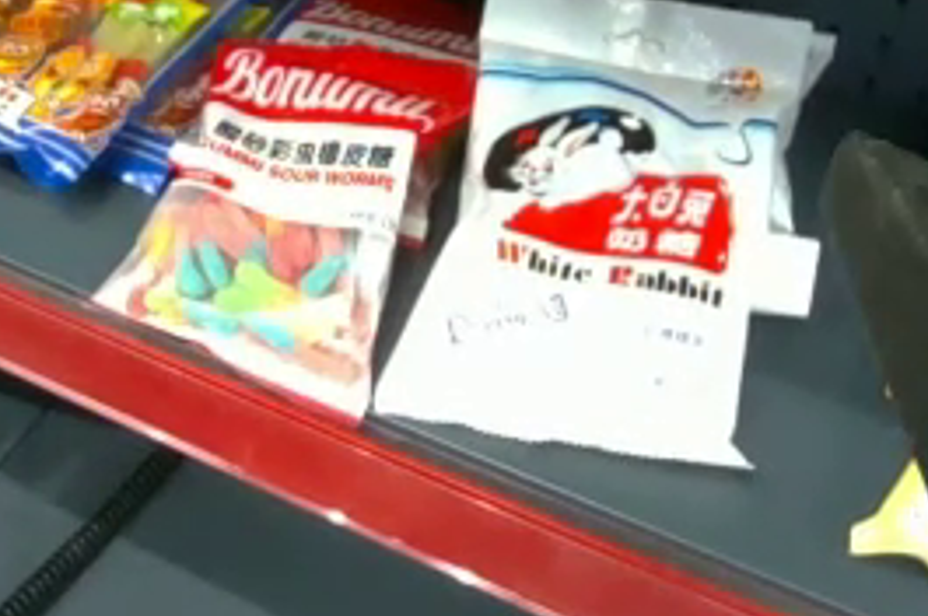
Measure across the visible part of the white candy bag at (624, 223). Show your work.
Physical size ≈ 14.4 cm
Opposite edges: (461, 197), (814, 254)
Size in the image = √((814 - 461)² + (254 - 197)²) = 358 px
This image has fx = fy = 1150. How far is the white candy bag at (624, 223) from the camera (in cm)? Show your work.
Distance from the camera = focal length · physical size / size in the image = 1150 · 14.4 / 358 = 46.3 cm
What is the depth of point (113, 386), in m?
0.51
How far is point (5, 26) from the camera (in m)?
0.59
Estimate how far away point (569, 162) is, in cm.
48.7
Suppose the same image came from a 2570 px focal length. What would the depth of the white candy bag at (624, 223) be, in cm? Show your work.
Distance from the camera = focal length · physical size / size in the image = 2570 · 14.4 / 358 = 103.4 cm
